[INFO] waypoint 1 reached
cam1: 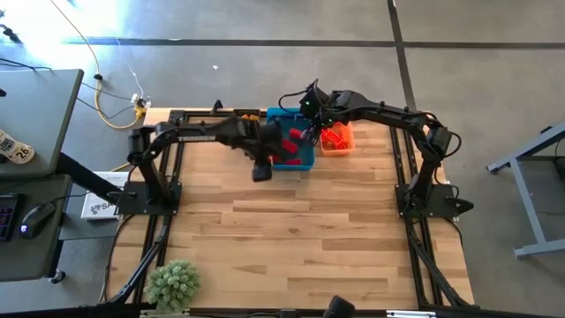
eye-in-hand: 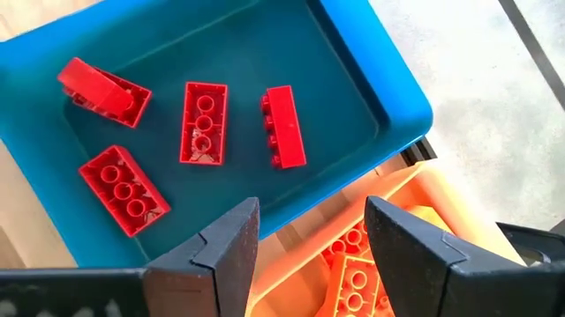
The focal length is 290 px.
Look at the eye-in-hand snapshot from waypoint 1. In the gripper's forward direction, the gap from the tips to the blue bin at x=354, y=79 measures 0.191 m.
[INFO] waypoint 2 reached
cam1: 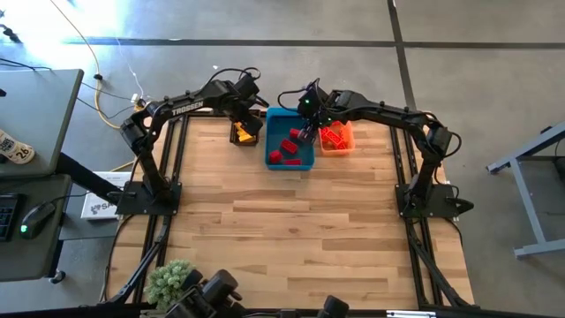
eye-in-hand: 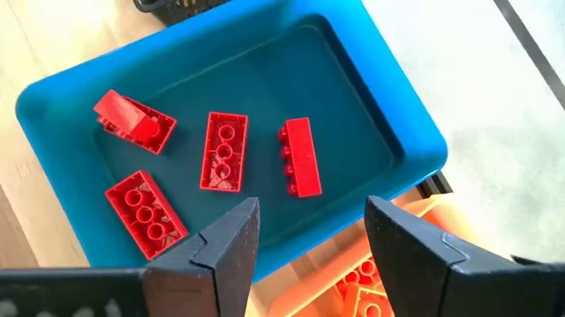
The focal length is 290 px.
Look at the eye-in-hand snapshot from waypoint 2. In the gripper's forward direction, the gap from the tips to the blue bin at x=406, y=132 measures 0.156 m.
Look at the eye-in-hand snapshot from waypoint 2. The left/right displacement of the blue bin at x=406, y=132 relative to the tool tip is 0.097 m to the right.
